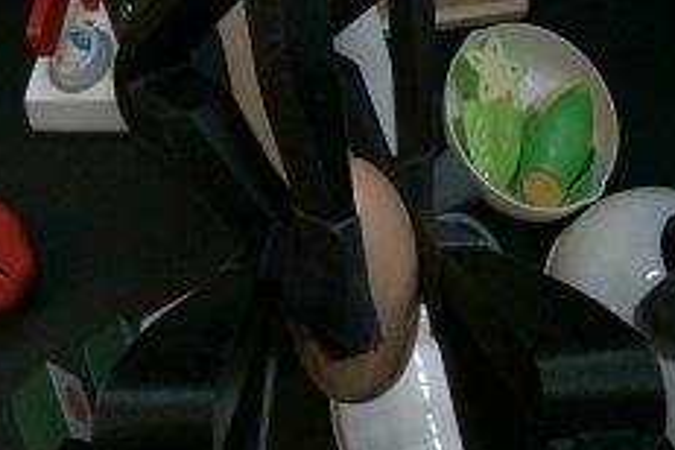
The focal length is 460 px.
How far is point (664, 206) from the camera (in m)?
0.240
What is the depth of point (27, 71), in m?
0.366
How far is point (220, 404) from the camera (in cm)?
7.4
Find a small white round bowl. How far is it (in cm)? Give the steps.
Position in the image: (550, 59)
Edges: (445, 122), (615, 122)
Size in pixels = 615 - 445 = 170 px
Actual size ≈ 11.1 cm
Depth = focal length × actual size / size in pixels = 460 × 11.1 / 170 = 30.0 cm
